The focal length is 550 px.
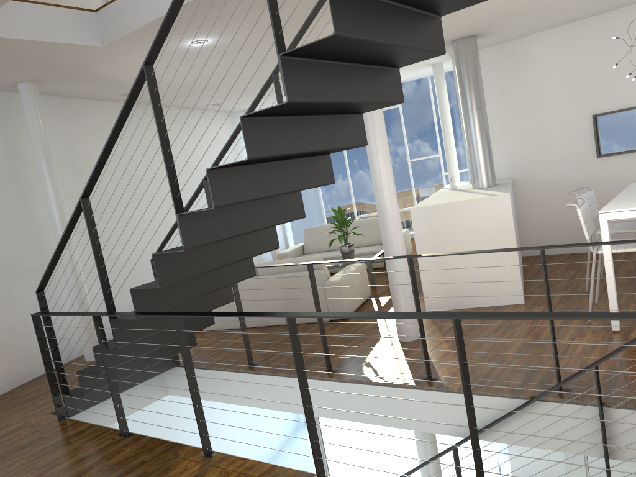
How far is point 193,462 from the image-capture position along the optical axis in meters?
2.61

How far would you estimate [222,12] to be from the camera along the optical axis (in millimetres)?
3679

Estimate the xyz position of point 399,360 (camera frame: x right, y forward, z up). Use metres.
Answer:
(0.51, 3.46, -0.68)

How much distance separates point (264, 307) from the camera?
486cm

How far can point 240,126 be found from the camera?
10.9ft

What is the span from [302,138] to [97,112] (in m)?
4.03

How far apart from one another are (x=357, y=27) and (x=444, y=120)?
5.73m

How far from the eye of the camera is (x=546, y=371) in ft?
9.51

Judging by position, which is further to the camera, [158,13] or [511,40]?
[511,40]

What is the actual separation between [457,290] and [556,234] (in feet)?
6.36

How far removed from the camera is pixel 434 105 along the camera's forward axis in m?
8.38

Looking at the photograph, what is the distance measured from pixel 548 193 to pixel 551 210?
0.18 meters

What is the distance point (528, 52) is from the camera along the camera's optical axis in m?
5.42

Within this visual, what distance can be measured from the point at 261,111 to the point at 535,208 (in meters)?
4.37

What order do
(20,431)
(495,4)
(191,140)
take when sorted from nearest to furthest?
(20,431) → (495,4) → (191,140)

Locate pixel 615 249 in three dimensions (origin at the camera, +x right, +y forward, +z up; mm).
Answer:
(1830, 3383, 18)

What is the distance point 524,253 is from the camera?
5859 millimetres

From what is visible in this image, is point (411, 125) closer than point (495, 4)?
No

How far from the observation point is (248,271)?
11.5 ft

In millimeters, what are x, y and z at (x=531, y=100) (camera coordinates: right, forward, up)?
(2129, 5494, 1523)

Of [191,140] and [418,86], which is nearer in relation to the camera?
[191,140]

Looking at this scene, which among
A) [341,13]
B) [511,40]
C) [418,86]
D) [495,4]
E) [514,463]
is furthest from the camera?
[418,86]

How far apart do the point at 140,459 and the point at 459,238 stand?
2.73 m
